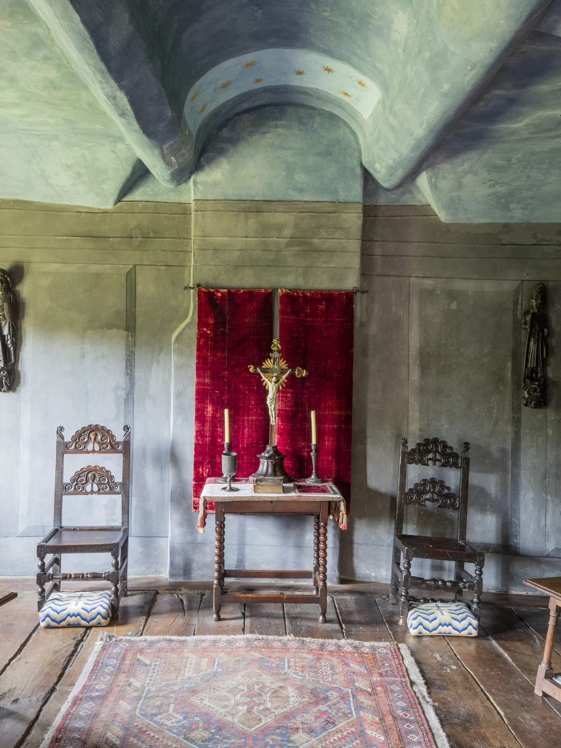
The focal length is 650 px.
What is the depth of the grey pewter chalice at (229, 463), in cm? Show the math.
Endpoints: (228, 441), (230, 491)
Real size ≈ 35.7 cm
Size in pixels = √((230 - 228)² + (491 - 441)²) = 50 px
Distance = focal length × real size / size in pixels = 650 × 35.7 / 50 = 464.1 cm
